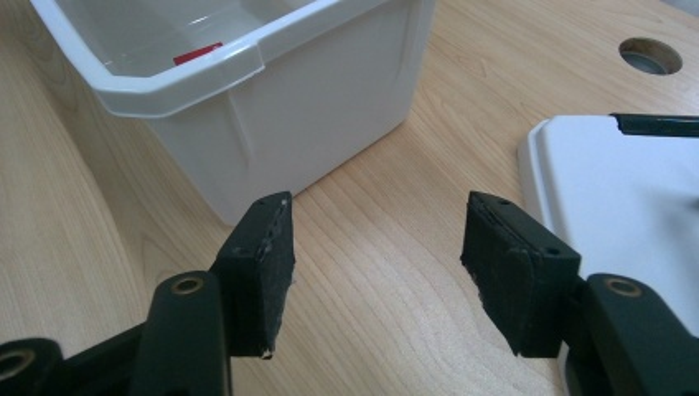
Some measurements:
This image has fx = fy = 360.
[request] Which one is farther, camera-wise: pixel (561,141) or pixel (256,322)? Answer in a sentence.
[reply] My answer is pixel (561,141).
[request] Which one is farther, camera-wise: pixel (180,83) or pixel (368,330)? Answer in a sentence.
[reply] My answer is pixel (368,330).
[request] Which one is farther, camera-wise: pixel (571,317) or pixel (671,70)? Answer in a sentence.
[reply] My answer is pixel (671,70).
[request] What depth does the camera see pixel (503,230) at? Tell me briefly.
[reply] About 3.2 in.
